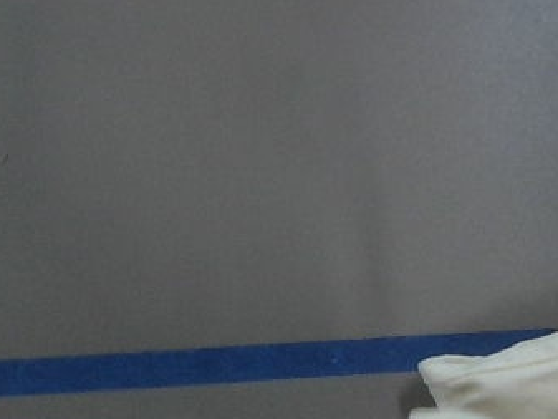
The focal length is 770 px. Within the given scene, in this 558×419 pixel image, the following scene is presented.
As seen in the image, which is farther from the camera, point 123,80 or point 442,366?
point 123,80

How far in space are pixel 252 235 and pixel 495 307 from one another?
7.6 cm

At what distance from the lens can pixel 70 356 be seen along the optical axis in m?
0.232

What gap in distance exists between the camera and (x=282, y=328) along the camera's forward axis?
0.229 meters

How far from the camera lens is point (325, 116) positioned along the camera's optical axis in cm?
24.4

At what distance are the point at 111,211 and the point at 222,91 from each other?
5.1 centimetres

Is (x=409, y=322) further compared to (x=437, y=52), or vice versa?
(x=437, y=52)

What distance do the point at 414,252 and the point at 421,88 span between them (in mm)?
54

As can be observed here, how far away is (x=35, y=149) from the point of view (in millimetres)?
248

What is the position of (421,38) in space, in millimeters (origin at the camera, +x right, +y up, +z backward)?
(47, 56, -248)

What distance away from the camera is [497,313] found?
226mm

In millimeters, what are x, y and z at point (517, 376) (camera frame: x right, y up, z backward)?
(65, -46, -209)

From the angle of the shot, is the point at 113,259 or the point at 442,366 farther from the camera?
the point at 113,259

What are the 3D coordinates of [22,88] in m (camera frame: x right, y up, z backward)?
(-0.082, 0.039, -0.254)

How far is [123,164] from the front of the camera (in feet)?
0.804

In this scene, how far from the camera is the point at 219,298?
23.3 centimetres

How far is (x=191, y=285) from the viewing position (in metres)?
0.234

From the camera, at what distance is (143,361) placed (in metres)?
0.230

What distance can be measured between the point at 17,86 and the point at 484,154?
15.1 centimetres

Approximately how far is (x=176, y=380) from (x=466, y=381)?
0.269 feet

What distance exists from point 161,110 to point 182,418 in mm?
94
